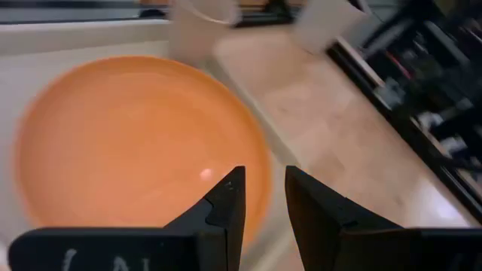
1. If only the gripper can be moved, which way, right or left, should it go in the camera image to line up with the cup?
Left.
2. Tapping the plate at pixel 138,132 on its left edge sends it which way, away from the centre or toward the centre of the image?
Toward the centre.
